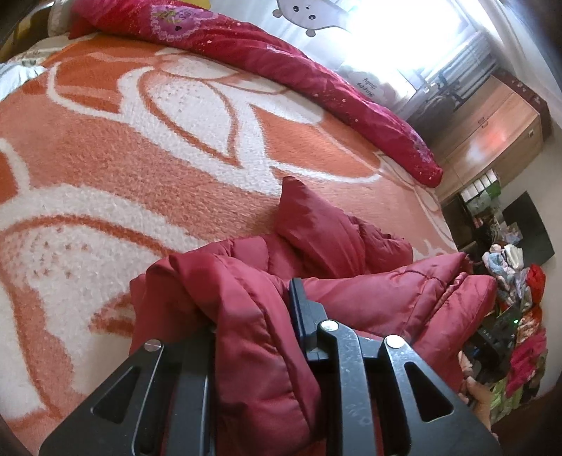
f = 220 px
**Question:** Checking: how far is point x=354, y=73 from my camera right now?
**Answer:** about 94.1 centimeters

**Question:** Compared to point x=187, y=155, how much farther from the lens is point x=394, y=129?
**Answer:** about 44.1 centimeters

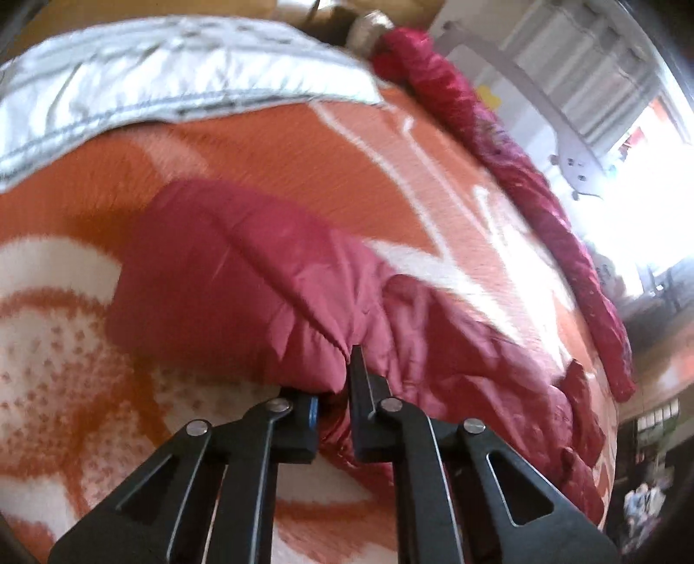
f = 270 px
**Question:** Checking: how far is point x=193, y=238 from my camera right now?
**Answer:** about 11.0 centimeters

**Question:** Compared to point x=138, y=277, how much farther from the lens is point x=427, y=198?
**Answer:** about 25.7 centimeters

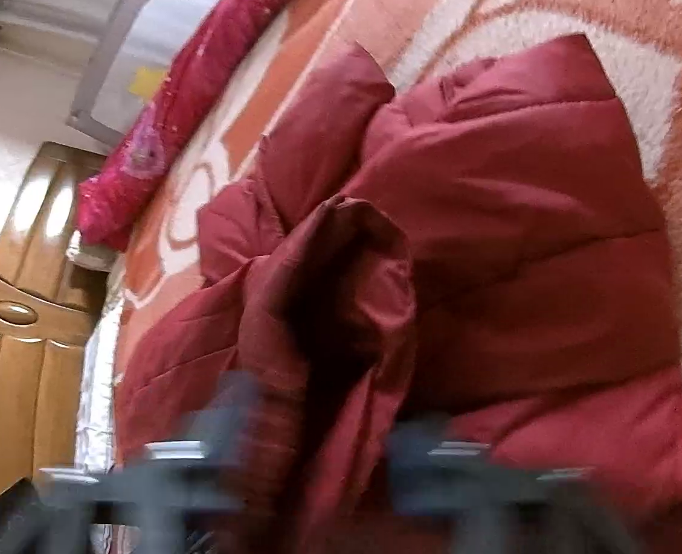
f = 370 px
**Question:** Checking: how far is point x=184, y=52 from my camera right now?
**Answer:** about 75.9 centimeters

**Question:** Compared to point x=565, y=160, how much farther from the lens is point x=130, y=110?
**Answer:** about 125.2 centimeters

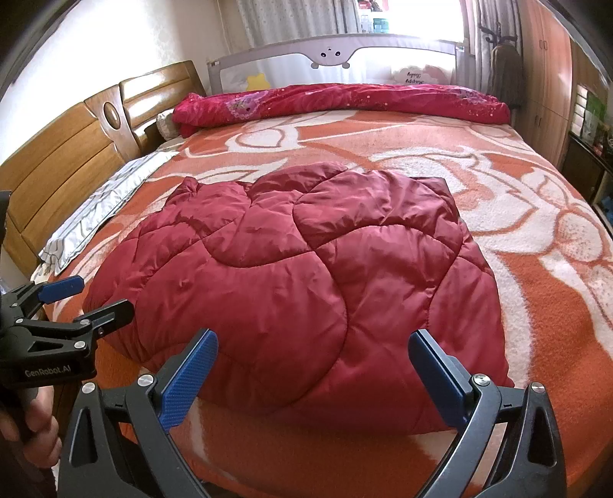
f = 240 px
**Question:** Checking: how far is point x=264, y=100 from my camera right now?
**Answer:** about 92.2 centimeters

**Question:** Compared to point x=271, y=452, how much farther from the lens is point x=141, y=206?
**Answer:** about 40.6 centimeters

